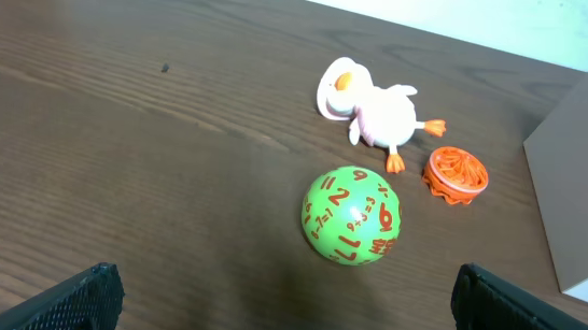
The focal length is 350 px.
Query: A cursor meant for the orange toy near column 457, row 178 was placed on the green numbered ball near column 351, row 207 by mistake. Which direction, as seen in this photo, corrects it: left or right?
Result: right
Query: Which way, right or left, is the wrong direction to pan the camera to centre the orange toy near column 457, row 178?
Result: left
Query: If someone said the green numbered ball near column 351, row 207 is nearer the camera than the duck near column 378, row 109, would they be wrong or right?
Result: right
